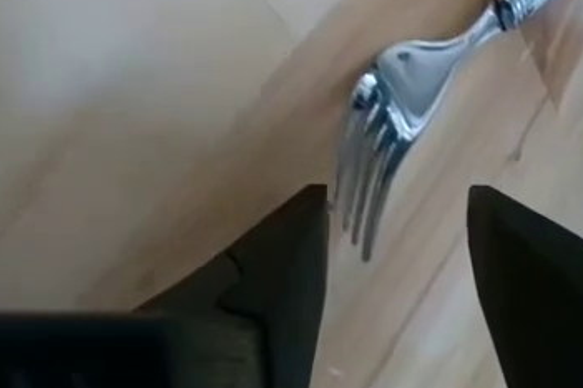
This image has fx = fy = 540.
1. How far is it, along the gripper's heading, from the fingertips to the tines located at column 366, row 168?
About 1.4 centimeters along the axis.
